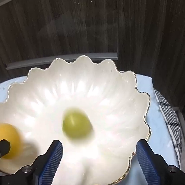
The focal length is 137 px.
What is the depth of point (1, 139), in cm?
14.5
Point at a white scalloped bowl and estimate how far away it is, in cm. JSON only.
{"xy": [119, 86], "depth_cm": 25.6}
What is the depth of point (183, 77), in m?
0.575
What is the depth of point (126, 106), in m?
0.235
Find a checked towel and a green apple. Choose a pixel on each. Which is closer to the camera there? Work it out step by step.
Checked towel: at (168, 117), depth ~ 25.4 cm
Green apple: at (76, 123), depth ~ 21.2 cm
Compare the depths: 21.2 < 25.4
Closer to the camera: green apple
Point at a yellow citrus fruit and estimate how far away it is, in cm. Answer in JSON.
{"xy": [5, 136], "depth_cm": 15.0}
